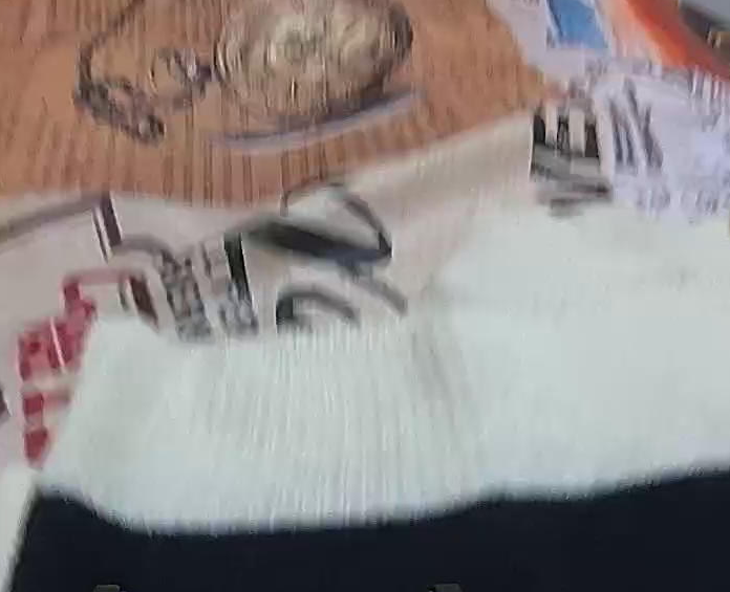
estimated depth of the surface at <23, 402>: 0.214 metres
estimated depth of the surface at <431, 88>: 0.386 metres
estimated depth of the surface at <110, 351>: 0.168 metres
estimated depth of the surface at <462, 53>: 0.411 metres
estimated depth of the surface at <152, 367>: 0.169 metres
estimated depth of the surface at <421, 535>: 0.138 metres
